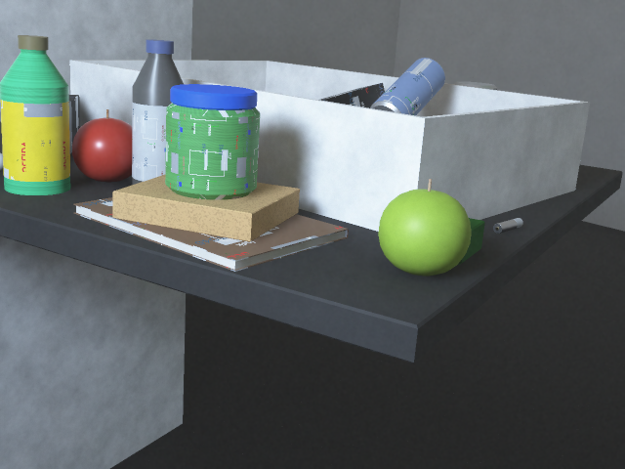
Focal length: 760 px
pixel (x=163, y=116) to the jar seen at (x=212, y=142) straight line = 6.7 inches
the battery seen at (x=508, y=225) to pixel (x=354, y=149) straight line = 7.2 inches
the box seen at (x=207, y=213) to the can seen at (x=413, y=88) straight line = 17.6 inches
